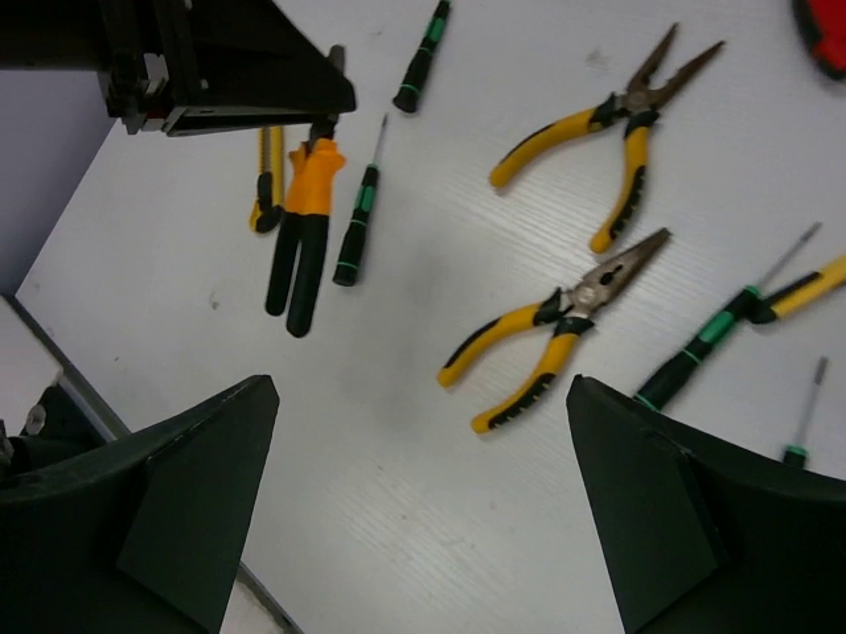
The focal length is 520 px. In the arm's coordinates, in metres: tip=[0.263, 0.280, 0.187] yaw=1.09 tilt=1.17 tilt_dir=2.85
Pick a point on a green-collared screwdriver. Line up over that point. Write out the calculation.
Green-collared screwdriver: at (348, 270)
Spot straight below the gripper: (549, 426)
Error right in the picture ≈ -0.135 m
Error up in the picture ≈ 0.114 m
Picture right, in the arm's axes = (cos(yaw), sin(yaw)) = (cos(1.09), sin(1.09)) = (0.462, 0.887)
Picture up, in the arm's axes = (-sin(yaw), cos(yaw)) = (-0.887, 0.462)
Move = error right · picture right + error up · picture up = -0.135 · (0.462, 0.887) + 0.114 · (-0.887, 0.462) = (-0.163, -0.067) m
Goal = tip + move = (0.263, 0.280) + (-0.163, -0.067) = (0.100, 0.213) m
Length of the move = √((-0.163)² + (-0.067)²) = 0.176 m
Already lined up (within 0.02 m)? 0.176 ≥ 0.02, so no
